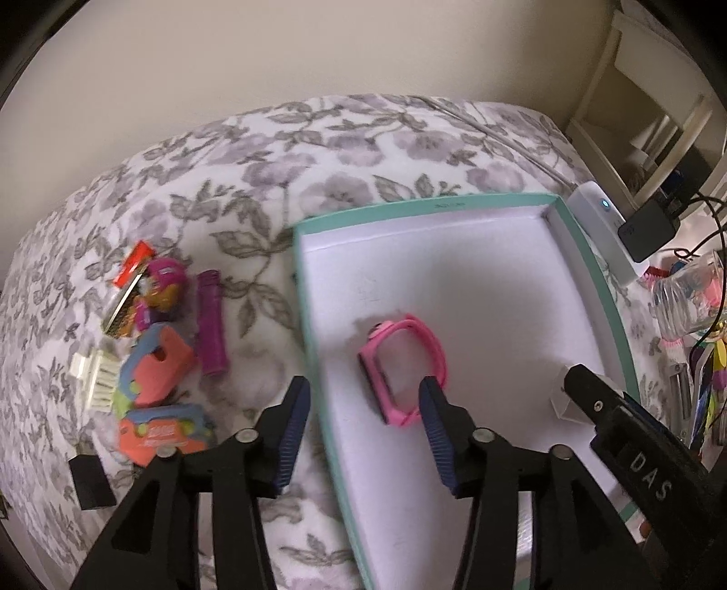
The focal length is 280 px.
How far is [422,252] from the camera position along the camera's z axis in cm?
19.9

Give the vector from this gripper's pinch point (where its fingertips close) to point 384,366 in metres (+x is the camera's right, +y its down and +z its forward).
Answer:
(0.014, -0.001, 0.041)

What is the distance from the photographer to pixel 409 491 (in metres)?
0.144

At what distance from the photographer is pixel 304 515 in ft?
0.464

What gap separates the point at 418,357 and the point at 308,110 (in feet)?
1.028

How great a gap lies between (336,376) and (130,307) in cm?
19.1

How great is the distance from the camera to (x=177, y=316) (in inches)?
7.43

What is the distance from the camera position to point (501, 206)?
19.6cm

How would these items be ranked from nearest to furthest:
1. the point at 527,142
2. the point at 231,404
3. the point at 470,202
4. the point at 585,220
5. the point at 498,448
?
the point at 498,448, the point at 231,404, the point at 470,202, the point at 585,220, the point at 527,142

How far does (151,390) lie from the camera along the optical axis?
0.150m

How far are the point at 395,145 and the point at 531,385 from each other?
0.249 meters

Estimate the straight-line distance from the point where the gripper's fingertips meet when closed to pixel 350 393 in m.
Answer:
0.040

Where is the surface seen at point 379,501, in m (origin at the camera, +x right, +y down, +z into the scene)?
(0.011, 0.116, 0.143)

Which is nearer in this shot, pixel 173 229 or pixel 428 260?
pixel 428 260

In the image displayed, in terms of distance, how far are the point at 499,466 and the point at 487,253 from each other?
0.570 ft

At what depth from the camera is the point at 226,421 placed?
16.3cm

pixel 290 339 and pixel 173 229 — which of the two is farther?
pixel 173 229

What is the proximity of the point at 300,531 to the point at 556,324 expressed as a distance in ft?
0.775

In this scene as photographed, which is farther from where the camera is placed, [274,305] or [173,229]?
[173,229]

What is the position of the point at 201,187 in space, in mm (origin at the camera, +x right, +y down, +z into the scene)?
(-166, -129, 233)

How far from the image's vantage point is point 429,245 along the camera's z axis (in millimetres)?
201

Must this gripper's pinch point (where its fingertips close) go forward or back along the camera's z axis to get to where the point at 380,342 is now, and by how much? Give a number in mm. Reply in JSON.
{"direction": "forward", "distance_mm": 46}

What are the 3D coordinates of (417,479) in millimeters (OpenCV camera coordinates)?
(34, 103, 147)

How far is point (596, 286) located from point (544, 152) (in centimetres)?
20.8

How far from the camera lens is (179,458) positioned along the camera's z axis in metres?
0.063

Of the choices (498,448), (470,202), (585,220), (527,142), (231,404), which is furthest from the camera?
(527,142)

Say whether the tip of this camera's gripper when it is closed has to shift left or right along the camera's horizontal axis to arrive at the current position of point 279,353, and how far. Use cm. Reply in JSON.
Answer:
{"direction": "left", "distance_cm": 5.5}
